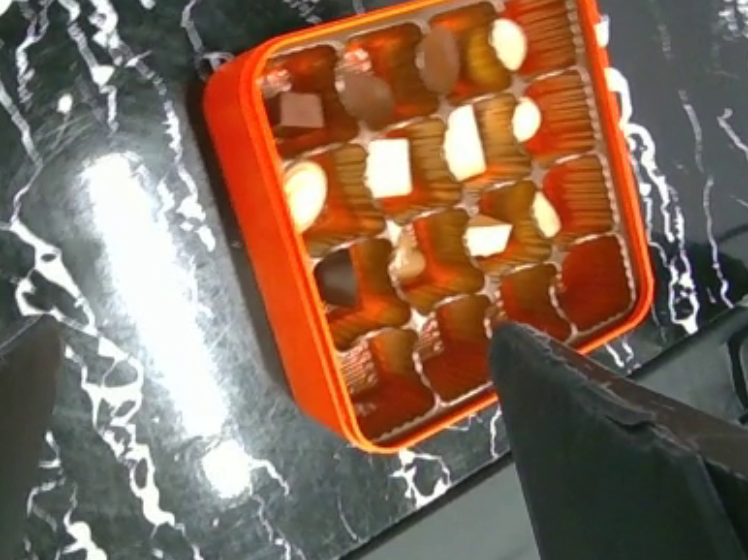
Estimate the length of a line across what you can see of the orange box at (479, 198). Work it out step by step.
True size ≈ 19.4 cm
Endpoints: (254, 269), (626, 153)
Apparent size = sqrt((626 - 254)^2 + (269 - 153)^2) = 390 px
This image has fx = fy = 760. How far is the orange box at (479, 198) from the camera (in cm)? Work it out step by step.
Depth = focal length * true size / apparent size = 760 * 19.4 / 390 = 37.8 cm
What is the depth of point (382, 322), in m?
0.36
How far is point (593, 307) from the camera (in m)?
0.40
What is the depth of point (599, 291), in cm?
40.4
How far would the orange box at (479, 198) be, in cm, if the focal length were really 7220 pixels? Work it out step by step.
Depth = focal length * true size / apparent size = 7220 * 19.4 / 390 = 359.1 cm
